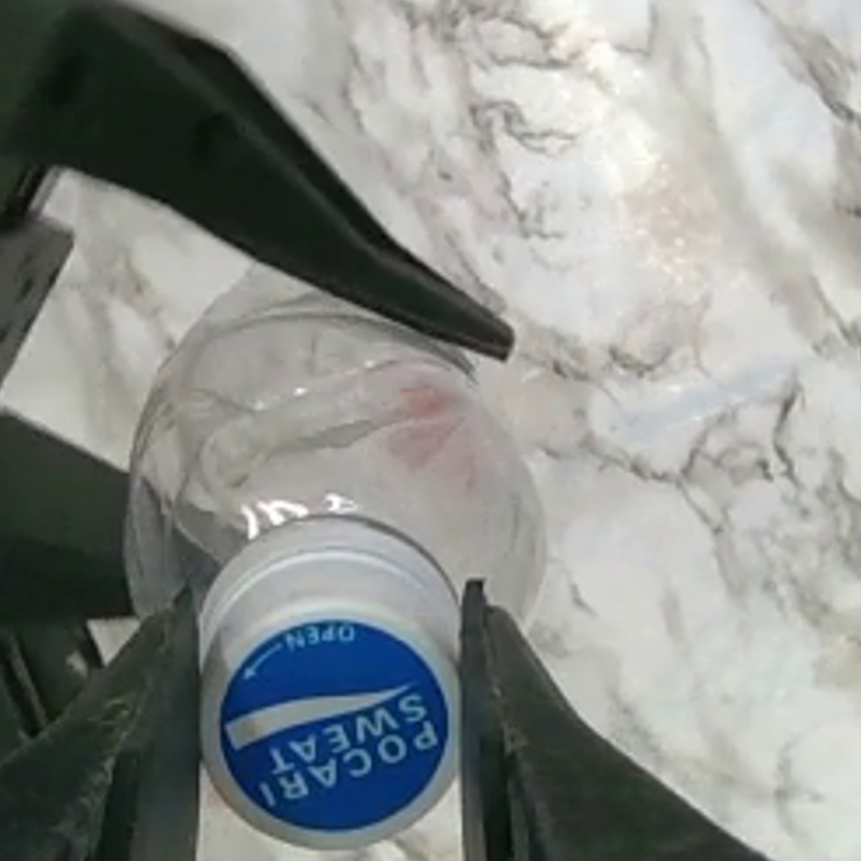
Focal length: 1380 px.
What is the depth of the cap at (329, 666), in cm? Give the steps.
Physical size ≈ 3.3 cm
Edges: (329, 519), (329, 848)
Size in pixels = 848 − 519 = 329 px
Depth = focal length × physical size ÷ size in pixels = 1380 × 3.3 ÷ 329 = 13.8 cm
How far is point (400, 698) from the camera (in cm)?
13.5
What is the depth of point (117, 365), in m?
0.473
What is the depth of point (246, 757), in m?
0.135
